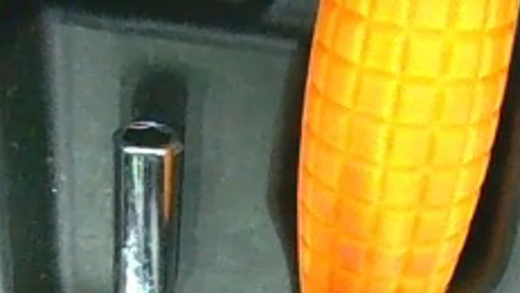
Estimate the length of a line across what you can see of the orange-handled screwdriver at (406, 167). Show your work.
True size ≈ 2.4 cm
Endpoints: (301, 147), (482, 182)
Size in pixels = √((482 - 301)² + (182 - 147)²) = 184 px
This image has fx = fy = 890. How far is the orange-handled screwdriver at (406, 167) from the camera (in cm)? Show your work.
Distance = focal length · true size / size in pixels = 890 · 2.4 / 184 = 11.6 cm
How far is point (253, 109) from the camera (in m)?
0.120
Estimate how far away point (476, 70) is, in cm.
10.5
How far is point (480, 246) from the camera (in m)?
0.127
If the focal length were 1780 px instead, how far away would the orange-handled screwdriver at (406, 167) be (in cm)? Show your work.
Distance = focal length · true size / size in pixels = 1780 · 2.4 / 184 = 23.2 cm
